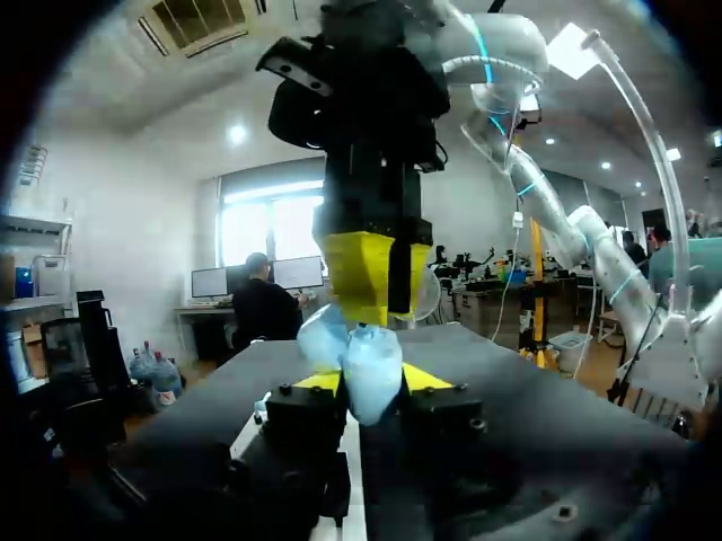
estimated depth of the spot at (431, 214) - 9.3ft
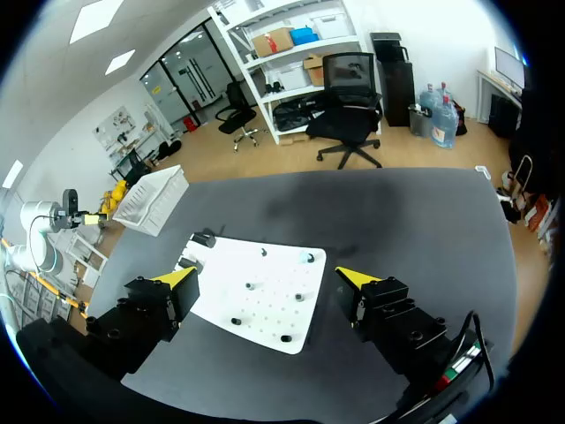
estimated depth of the spot at (170, 102) - 11.9ft
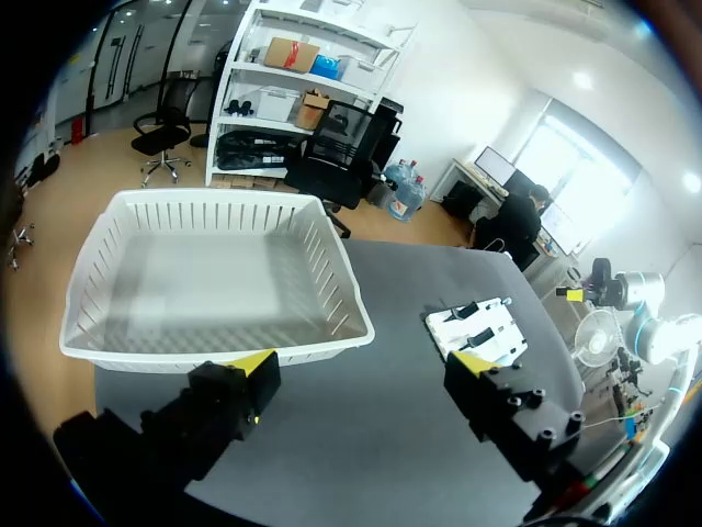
estimated depth of the spot at (556, 304) - 5.5ft
